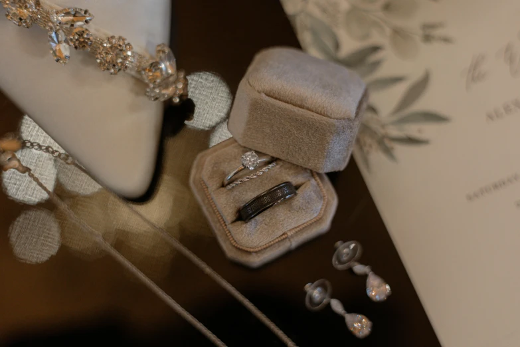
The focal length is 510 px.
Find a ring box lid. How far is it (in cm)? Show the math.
Location: (299, 110)
Edge pixels: (239, 90), (357, 128)
Apparent span = sqrt((357 - 239)^2 + (128 - 90)^2) = 124 px
Physical span ≈ 4.6 cm
Depth = focal length * physical span / apparent span = 510 * 4.6 / 124 = 18.9 cm
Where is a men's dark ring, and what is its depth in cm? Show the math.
Location: (267, 201)
Edge pixels: (240, 216), (293, 185)
Apparent span = sqrt((293 - 240)^2 + (216 - 185)^2) = 61 px
Physical span ≈ 2.3 cm
Depth = focal length * physical span / apparent span = 510 * 2.3 / 61 = 19.2 cm
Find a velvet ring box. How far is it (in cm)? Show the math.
Location: (291, 135)
Edge pixels: (236, 260), (319, 59)
Apparent span = sqrt((319 - 236)^2 + (260 - 59)^2) = 217 px
Physical span ≈ 8.3 cm
Depth = focal length * physical span / apparent span = 510 * 8.3 / 217 = 19.5 cm
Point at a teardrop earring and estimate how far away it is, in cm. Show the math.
Location: (325, 298)
Edge pixels: (305, 285), (369, 333)
Apparent span = sqrt((369 - 305)^2 + (333 - 285)^2) = 80 px
Physical span ≈ 3.2 cm
Depth = focal length * physical span / apparent span = 510 * 3.2 / 80 = 20.4 cm
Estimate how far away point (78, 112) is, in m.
0.204
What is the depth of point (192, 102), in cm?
21.7
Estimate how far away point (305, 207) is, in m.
0.197
